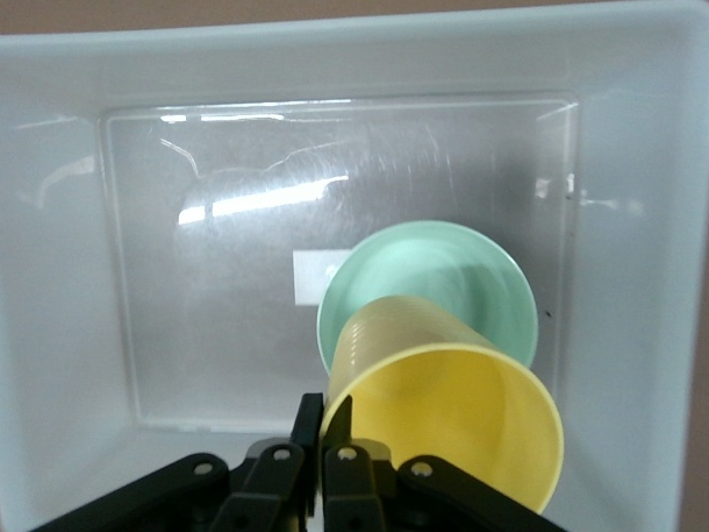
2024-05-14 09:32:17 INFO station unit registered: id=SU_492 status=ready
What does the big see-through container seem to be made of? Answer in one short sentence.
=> It seems to be made of clear plastic.
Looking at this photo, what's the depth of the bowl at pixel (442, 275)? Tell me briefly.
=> 29 centimetres from the camera.
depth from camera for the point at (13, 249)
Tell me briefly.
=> Somewhere near 22 centimetres.
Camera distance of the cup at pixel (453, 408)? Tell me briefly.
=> About 21 centimetres from the camera.
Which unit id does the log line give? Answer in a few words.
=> SU_492
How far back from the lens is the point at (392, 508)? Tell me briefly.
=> 11 centimetres from the camera.
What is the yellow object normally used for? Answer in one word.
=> Drinking
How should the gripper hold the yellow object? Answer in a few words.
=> Pinch its rim gently.
